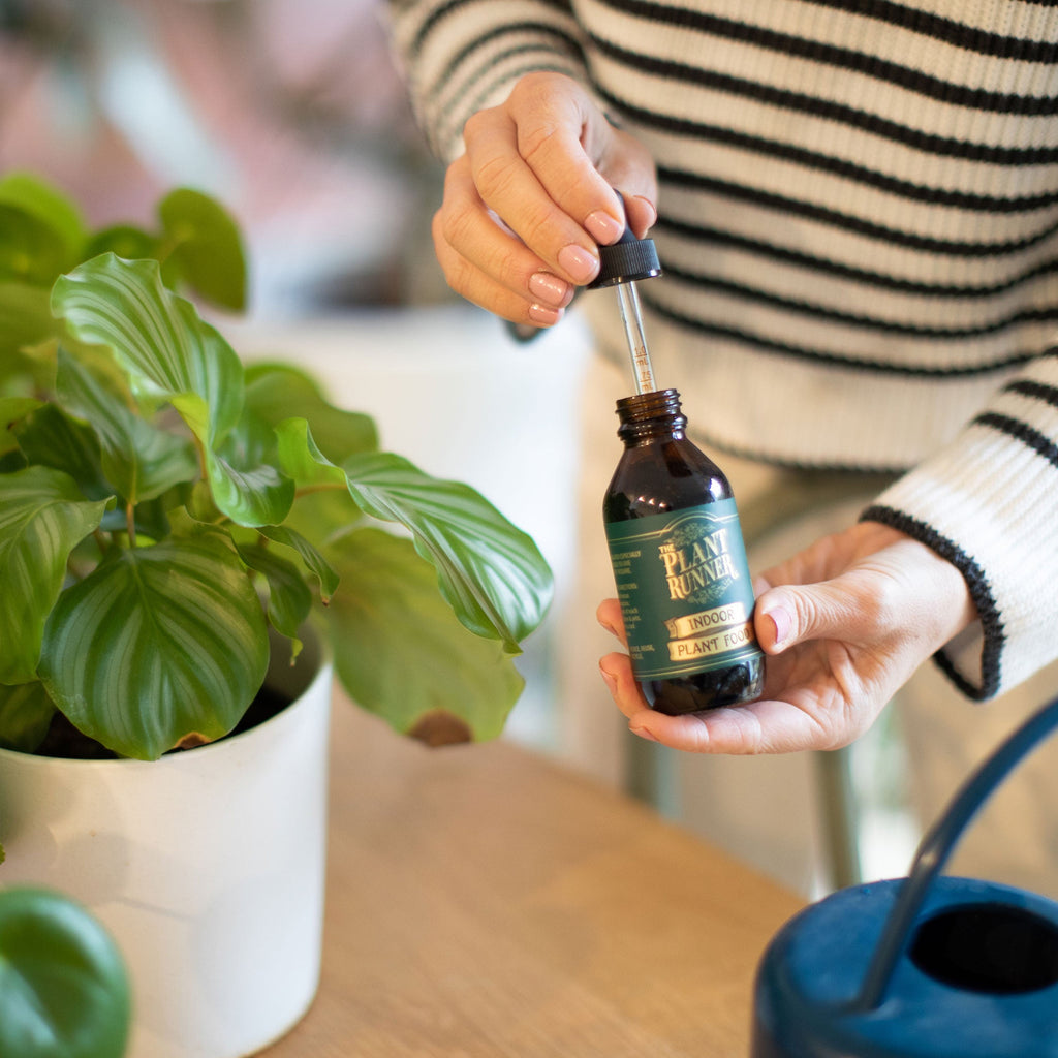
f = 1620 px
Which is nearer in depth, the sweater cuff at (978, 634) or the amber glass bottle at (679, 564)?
amber glass bottle
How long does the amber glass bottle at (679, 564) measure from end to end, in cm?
10.2
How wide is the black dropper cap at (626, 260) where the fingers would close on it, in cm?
2.6
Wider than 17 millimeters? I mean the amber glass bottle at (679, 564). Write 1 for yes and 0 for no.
1
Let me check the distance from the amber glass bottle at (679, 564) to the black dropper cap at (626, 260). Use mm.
108
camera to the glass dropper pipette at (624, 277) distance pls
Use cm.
54.7
